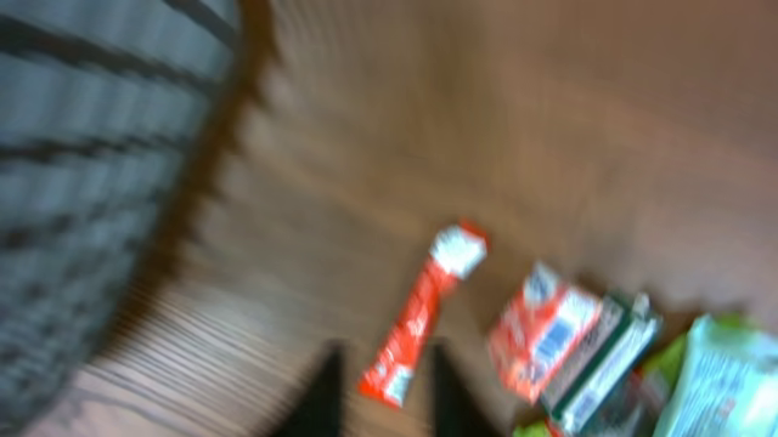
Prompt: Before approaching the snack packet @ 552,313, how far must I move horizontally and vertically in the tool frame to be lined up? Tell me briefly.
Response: Go 0.10 meters right and 0.08 meters down.

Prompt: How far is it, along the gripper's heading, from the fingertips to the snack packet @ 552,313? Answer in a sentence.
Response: Ignoring sideways offset, the snack packet @ 552,313 is ahead of the fingertips along the gripper's axis by 0.11 meters.

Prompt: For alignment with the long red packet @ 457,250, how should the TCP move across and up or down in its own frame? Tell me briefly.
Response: The gripper should go 0.05 meters right and 0.07 meters down.

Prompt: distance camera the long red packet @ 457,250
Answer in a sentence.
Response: The long red packet @ 457,250 lies at roughly 0.27 meters from the camera.

